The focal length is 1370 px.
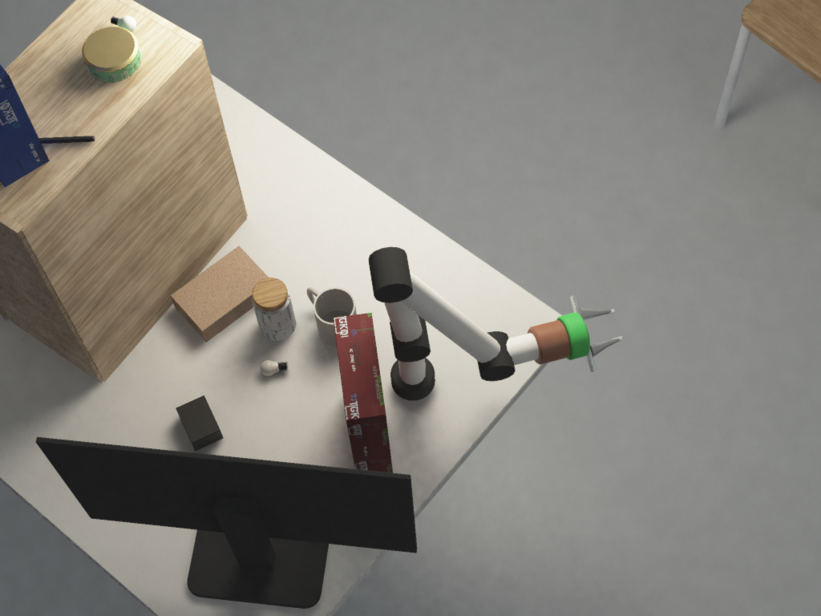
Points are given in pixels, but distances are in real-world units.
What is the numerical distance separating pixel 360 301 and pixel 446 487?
0.94m

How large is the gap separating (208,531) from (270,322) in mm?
370

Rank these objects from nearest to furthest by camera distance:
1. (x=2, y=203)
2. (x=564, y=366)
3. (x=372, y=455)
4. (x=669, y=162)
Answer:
(x=2, y=203) < (x=372, y=455) < (x=564, y=366) < (x=669, y=162)

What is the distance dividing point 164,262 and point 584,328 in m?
0.73

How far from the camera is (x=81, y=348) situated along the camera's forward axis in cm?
229.2

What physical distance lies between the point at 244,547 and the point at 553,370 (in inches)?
56.33

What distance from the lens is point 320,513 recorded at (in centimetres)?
203.4

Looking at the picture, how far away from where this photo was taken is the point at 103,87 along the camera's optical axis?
207.4cm

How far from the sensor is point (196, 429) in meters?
2.33

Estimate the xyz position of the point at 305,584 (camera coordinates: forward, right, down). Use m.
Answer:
(2.224, -0.169, 0.447)

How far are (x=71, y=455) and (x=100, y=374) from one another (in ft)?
1.54

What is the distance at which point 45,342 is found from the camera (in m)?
2.44

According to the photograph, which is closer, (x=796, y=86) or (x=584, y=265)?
(x=584, y=265)

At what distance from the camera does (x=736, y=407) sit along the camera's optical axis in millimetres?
3353

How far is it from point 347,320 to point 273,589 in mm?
459

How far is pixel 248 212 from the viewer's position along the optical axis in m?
2.57

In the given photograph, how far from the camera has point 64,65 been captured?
209.5 cm

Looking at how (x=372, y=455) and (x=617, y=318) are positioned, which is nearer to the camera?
(x=372, y=455)

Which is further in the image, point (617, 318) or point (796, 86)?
point (796, 86)

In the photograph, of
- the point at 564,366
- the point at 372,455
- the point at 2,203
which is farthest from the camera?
the point at 564,366

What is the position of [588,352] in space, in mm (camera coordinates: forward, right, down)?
(2287, 297, 74)

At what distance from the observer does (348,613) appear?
314.7 cm

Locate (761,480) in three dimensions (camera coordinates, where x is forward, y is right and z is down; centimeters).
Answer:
(326.4, 83.3, 40.8)
